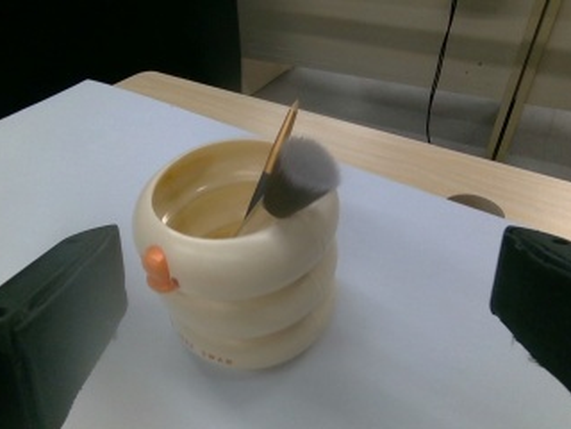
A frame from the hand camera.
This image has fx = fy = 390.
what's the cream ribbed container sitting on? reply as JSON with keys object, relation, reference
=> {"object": "cream ribbed container", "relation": "on", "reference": "white tabletop"}
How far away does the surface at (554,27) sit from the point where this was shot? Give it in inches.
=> 43.0 in.
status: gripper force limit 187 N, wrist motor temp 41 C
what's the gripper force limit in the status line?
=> The gripper force limit is 187 N.
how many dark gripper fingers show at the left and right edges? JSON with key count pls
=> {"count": 2}
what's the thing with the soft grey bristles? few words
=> a brush
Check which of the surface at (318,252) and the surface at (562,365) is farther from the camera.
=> The surface at (318,252).
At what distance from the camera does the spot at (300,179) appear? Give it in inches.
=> 5.5 in.
